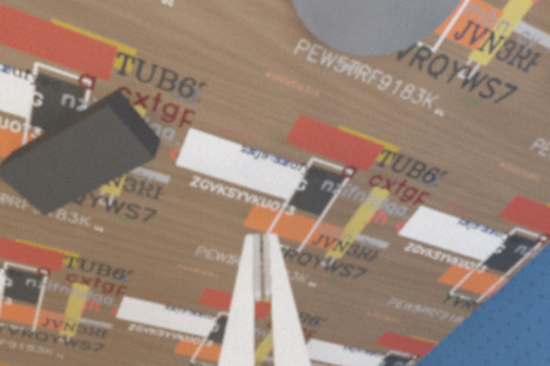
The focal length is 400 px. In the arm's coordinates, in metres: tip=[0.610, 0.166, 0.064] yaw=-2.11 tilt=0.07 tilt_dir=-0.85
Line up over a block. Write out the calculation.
Block: pixel (79, 154)
Where the gripper would land: (254, 100)
Offset right in the image ≈ -0.097 m
Offset up in the image ≈ -0.019 m
Image right, in the arm's axes = (cos(yaw), sin(yaw)) = (cos(-2.11), sin(-2.11)) = (-0.513, -0.858)
Image up, in the arm's axes = (-sin(yaw), cos(yaw)) = (0.858, -0.513)
Move = offset right * image right + offset up * image up = -0.097 * (-0.513, -0.858) + (-0.019) * (0.858, -0.513) = (0.033, 0.093) m
Goal = tip + move = (0.610, 0.166) + (0.033, 0.093) = (0.643, 0.259) m
Distance to move = sqrt(0.033^2 + 0.093^2) = 0.099 m
Already lined up (within 0.02 m)? 0.099 >= 0.02, so no
